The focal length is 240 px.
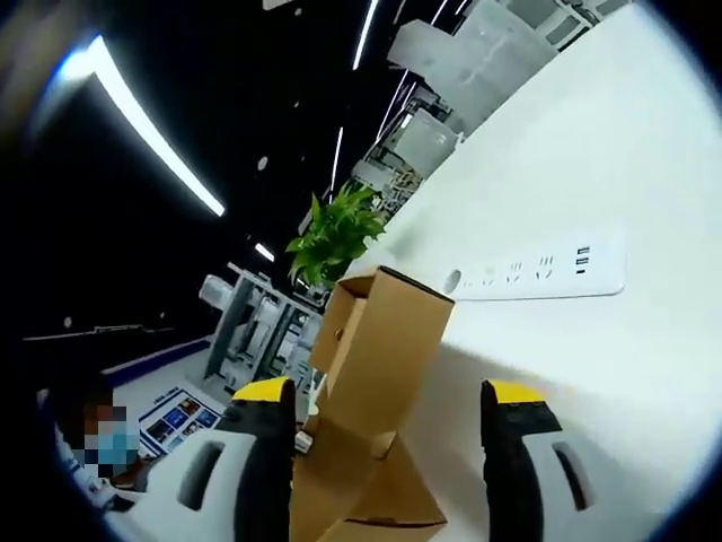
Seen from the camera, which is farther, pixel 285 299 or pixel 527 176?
pixel 285 299

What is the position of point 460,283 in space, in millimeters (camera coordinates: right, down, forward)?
(118, 13, 331)

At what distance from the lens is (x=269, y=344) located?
2368 millimetres

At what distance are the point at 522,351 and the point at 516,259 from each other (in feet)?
0.365

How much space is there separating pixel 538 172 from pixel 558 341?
23.1cm

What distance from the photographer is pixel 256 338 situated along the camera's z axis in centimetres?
364.6

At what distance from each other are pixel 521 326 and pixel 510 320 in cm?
1.9

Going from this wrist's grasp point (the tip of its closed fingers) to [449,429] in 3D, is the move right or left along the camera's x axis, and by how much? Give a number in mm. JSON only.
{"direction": "right", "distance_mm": 58}

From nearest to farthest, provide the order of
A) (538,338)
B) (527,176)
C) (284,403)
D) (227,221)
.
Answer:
(284,403)
(538,338)
(527,176)
(227,221)

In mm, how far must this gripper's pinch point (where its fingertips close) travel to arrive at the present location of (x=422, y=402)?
172

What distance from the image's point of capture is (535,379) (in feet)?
0.456

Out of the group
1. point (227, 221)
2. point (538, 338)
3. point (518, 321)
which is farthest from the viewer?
point (227, 221)

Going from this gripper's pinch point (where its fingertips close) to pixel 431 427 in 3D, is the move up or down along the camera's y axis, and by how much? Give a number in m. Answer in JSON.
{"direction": "down", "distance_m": 0.111}

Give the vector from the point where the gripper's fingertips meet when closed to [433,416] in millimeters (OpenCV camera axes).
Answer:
(49, 101, 99)

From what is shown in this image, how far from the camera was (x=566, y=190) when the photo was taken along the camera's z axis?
18.3cm

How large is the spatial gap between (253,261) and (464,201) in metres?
4.333

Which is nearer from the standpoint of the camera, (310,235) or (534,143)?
(534,143)

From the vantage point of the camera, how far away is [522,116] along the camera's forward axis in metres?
0.341

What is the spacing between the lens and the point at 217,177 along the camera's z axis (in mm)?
2134

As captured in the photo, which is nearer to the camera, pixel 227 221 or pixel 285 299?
pixel 285 299

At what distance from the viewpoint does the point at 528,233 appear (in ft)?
0.749

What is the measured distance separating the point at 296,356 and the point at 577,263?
263.2 centimetres

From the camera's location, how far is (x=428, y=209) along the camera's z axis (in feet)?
2.437

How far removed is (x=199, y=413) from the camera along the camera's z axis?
4.809ft

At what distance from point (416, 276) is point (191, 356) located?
3252mm

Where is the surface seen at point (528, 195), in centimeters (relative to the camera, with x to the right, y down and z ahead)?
(19.4, -10.3, 25.3)

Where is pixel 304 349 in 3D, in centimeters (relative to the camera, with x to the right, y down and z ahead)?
(-81.7, 80.6, 241.3)
